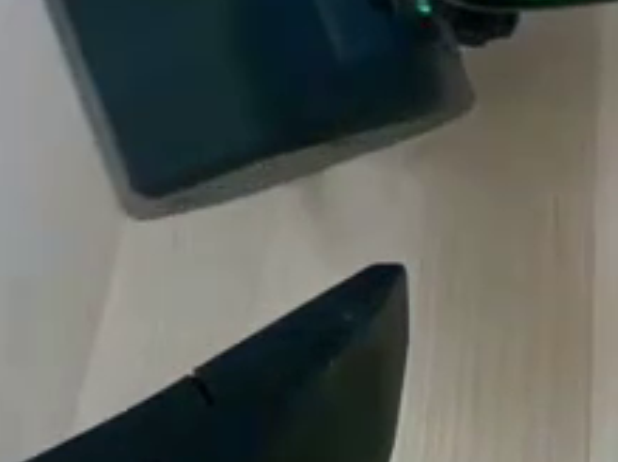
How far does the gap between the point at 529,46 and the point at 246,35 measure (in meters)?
0.172

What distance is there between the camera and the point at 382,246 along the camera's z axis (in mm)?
273

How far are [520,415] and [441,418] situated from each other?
0.070ft

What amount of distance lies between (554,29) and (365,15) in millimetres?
166

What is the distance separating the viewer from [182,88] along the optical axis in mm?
135

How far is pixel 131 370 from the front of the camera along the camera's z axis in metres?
0.290

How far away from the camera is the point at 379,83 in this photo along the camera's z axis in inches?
5.26

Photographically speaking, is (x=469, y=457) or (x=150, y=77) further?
(x=469, y=457)

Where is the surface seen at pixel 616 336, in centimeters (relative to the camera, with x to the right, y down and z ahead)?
(8.0, 2.9, 23.3)

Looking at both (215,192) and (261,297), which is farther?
(261,297)

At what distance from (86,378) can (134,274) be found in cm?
3.3

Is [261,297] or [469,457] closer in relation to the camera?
[469,457]

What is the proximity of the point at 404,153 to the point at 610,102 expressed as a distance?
0.065 m

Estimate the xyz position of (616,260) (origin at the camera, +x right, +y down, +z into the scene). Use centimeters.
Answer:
(8.4, 0.9, 24.1)

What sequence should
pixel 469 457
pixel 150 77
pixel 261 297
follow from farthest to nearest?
pixel 261 297 > pixel 469 457 > pixel 150 77

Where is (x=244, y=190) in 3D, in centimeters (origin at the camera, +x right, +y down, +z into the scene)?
(-0.9, -0.7, 15.1)

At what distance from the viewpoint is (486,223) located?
26.3 cm

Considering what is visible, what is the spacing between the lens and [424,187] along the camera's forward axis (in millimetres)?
276

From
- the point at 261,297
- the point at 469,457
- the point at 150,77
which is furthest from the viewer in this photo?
the point at 261,297

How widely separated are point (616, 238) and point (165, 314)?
0.448 ft

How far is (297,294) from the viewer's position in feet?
0.910

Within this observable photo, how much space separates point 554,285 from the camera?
0.808 ft

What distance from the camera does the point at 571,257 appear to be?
0.247 m
